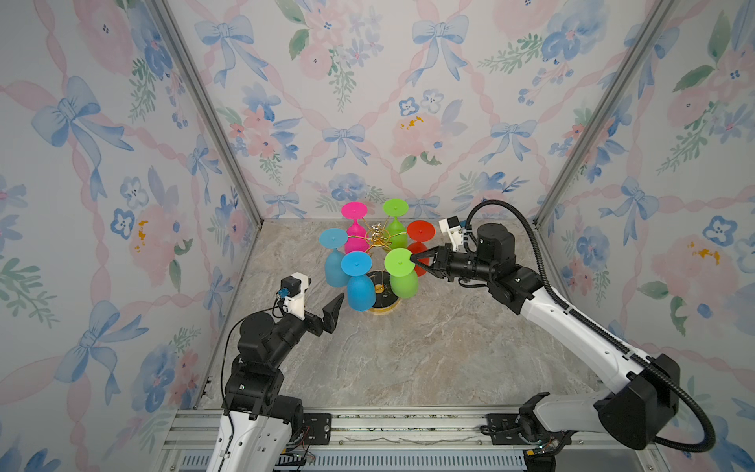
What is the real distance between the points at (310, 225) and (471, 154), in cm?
67.8
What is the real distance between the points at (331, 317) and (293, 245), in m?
0.622
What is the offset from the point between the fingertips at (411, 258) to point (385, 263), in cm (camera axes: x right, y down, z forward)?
-6.3, 1.2, 0.6
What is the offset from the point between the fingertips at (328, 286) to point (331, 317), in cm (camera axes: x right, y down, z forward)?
2.1, 5.5, -8.1
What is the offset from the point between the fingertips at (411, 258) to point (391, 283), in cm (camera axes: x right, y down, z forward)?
-4.4, 7.0, 9.5
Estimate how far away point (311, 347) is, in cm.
89.8
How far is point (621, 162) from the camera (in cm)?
85.3
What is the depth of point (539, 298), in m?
0.522
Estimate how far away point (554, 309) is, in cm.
50.3
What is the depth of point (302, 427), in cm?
74.7
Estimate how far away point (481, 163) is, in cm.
106.4
